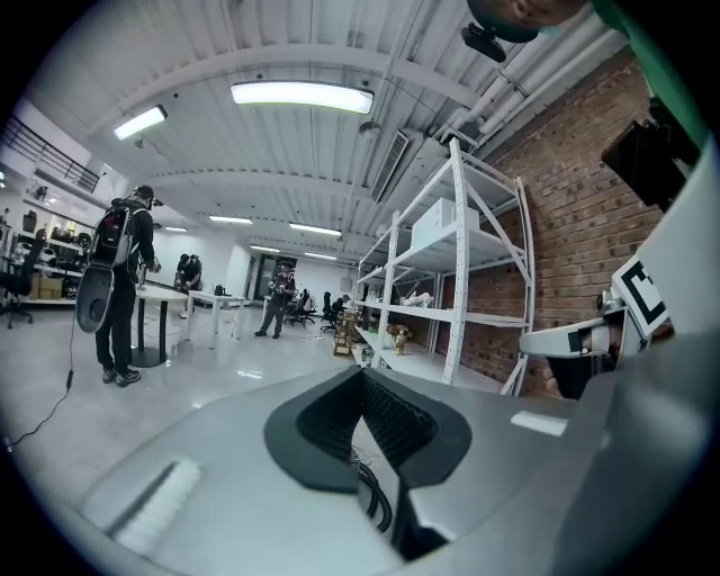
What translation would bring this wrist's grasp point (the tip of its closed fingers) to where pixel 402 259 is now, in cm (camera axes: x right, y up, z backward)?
(34.5, 27.0, -125.9)

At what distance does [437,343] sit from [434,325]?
196mm

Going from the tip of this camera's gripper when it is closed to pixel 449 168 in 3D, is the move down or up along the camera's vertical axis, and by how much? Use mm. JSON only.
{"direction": "up", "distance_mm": 731}

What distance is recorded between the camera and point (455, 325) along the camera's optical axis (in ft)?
2.085

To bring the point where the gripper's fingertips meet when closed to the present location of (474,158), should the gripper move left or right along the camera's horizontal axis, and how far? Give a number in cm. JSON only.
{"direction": "right", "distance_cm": 65.9}

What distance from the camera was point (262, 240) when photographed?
5.313 meters

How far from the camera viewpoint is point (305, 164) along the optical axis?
221.5cm

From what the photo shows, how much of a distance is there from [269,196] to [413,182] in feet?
9.600

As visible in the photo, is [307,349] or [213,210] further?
[213,210]

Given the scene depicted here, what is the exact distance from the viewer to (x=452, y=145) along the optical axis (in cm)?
73.4

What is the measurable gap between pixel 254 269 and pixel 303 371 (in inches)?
183.91

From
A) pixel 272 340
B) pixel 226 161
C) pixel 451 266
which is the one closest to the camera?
pixel 451 266

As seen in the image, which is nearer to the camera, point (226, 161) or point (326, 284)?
point (226, 161)

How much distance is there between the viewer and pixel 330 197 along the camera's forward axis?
3111 millimetres

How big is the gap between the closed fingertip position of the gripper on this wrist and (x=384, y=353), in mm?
1420

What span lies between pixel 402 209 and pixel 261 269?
505.9 centimetres

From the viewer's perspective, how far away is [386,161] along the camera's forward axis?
1.742 m

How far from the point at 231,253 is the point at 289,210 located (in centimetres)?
268.6

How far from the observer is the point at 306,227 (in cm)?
371.9

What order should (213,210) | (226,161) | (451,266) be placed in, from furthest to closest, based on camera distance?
(213,210) → (226,161) → (451,266)

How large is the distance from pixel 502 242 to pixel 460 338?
0.599 meters

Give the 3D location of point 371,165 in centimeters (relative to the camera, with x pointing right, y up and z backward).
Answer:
(17.9, 173.6, -215.8)

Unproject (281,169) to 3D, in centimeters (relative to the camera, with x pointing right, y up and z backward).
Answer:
(-126.3, 189.4, -230.1)

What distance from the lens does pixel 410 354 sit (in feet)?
4.720

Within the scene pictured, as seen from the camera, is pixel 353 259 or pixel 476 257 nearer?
pixel 476 257

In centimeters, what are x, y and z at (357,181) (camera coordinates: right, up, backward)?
(-3.8, 172.1, -255.0)

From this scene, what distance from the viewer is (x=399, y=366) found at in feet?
3.712
